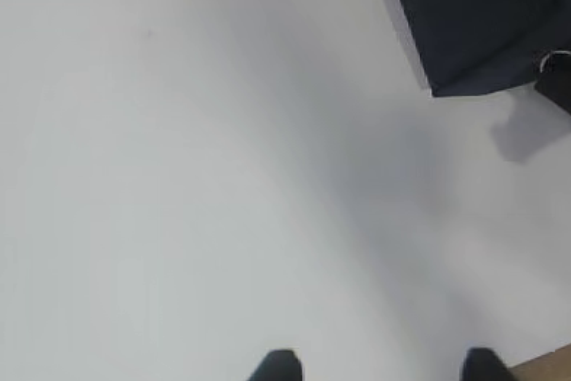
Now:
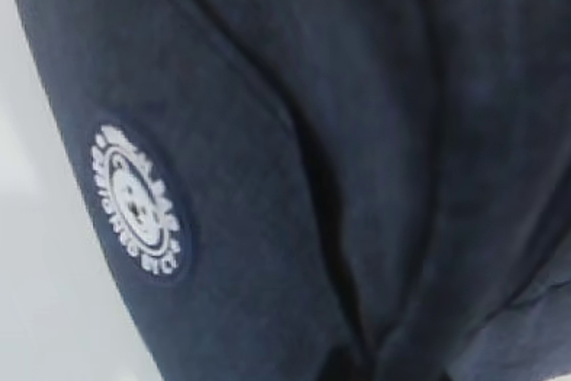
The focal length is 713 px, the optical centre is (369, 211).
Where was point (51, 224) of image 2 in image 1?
out of view
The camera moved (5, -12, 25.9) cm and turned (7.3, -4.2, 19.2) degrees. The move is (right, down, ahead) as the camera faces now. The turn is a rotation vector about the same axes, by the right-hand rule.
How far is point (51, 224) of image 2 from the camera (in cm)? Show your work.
Same point in image 1: out of view, so can't triangulate
Estimated depth ≈ 24.1 cm
